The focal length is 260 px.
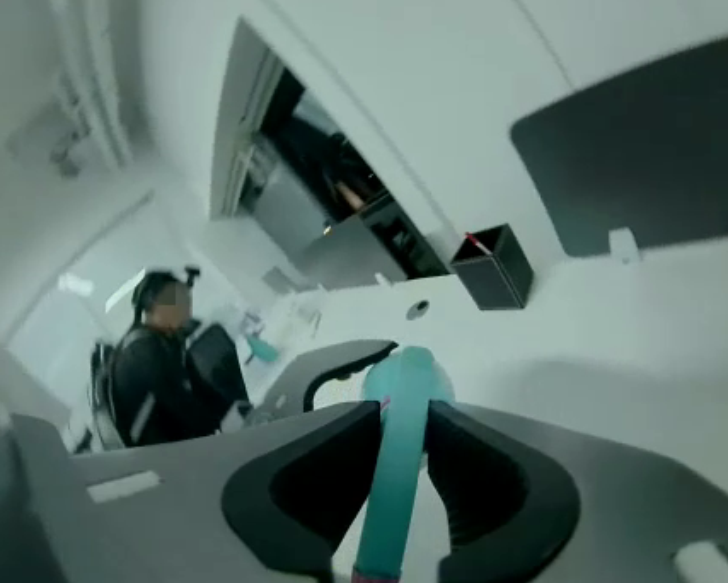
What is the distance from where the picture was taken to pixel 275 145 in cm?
123.9

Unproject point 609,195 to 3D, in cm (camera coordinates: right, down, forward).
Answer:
(30.8, -11.9, 22.3)

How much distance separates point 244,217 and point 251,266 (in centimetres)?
47.3

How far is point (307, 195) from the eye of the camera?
1.384 m

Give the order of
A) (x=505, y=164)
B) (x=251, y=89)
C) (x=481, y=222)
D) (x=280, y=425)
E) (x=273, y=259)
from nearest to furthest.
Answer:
(x=280, y=425), (x=505, y=164), (x=481, y=222), (x=251, y=89), (x=273, y=259)

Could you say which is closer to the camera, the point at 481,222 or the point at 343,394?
the point at 343,394

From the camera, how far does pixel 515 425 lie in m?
0.073

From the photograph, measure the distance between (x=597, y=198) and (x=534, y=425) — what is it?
34.0 centimetres

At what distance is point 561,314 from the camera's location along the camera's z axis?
30.4 centimetres

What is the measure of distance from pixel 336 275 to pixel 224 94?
0.882m

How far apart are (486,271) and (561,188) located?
0.162m

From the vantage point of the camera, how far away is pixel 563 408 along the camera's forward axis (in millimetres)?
226

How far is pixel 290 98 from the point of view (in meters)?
1.031

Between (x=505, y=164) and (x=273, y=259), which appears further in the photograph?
(x=273, y=259)

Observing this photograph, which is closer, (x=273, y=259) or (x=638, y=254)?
(x=638, y=254)

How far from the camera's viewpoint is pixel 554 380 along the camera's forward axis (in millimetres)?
254

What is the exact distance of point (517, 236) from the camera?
2.021 feet

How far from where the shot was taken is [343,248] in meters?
0.792

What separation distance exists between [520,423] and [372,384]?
0.130 metres

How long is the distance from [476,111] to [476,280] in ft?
1.267

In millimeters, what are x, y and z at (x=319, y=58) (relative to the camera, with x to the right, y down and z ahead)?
(-141, -610, 533)

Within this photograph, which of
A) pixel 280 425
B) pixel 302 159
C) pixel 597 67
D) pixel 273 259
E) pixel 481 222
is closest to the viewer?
pixel 280 425

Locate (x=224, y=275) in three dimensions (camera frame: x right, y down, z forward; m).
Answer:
(-1.246, -0.127, 2.200)
